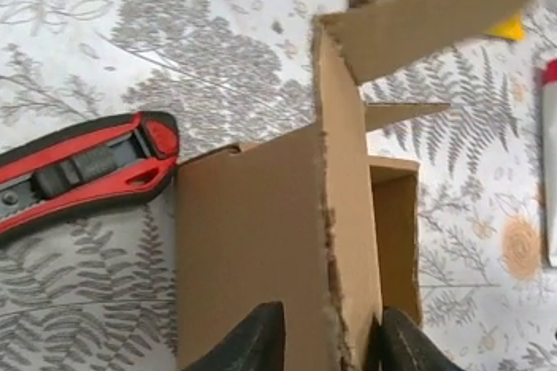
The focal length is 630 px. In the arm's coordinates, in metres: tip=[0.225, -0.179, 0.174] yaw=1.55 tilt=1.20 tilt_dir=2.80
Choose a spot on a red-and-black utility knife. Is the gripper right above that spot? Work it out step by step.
Red-and-black utility knife: pixel (111, 162)
Going straight down, the gripper lands at: (107, 347)
Error right in the picture ≈ -0.012 m
Error up in the picture ≈ 0.075 m
Picture right, in the arm's axes = (cos(yaw), sin(yaw)) = (cos(1.55), sin(1.55)) = (0.021, 1.000)
Picture up, in the arm's axes = (-sin(yaw), cos(yaw)) = (-1.000, 0.021)
Move = error right × picture right + error up × picture up = -0.012 × (0.021, 1.000) + 0.075 × (-1.000, 0.021) = (-0.075, -0.010) m
New position = tip + move = (0.225, -0.179) + (-0.075, -0.010) = (0.150, -0.189) m
Length of the move = √((-0.075)² + (-0.010)²) = 0.076 m
Lined up (within 0.02 m)? 0.076 ≥ 0.02, so no
